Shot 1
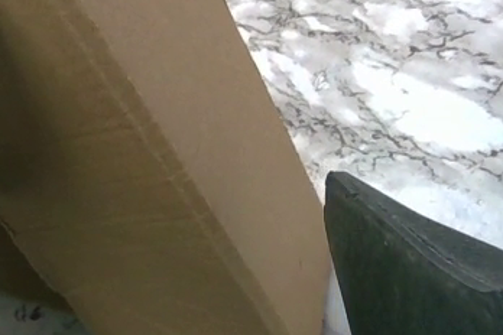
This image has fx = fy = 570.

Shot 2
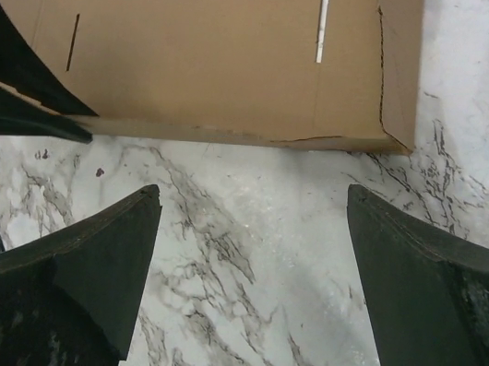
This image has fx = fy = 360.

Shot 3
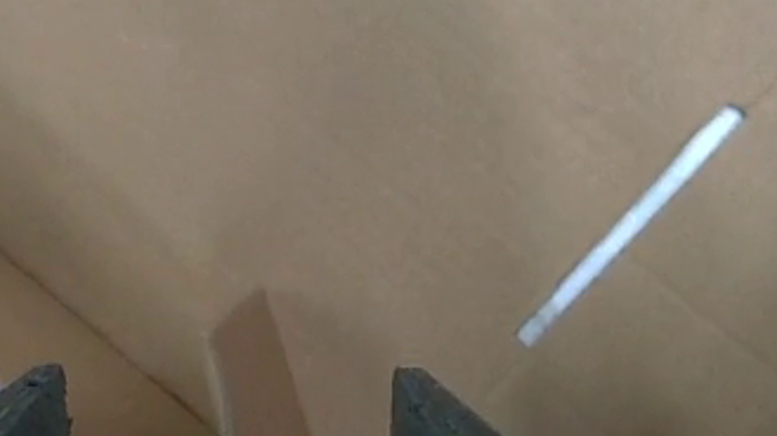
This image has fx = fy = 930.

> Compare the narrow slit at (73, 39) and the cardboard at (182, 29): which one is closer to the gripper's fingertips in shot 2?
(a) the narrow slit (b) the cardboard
(b)
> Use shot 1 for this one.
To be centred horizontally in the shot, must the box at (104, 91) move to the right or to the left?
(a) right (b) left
(a)
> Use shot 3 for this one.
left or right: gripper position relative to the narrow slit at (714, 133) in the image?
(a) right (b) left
(b)
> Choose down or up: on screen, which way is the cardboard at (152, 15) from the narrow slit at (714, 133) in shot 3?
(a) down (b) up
(b)
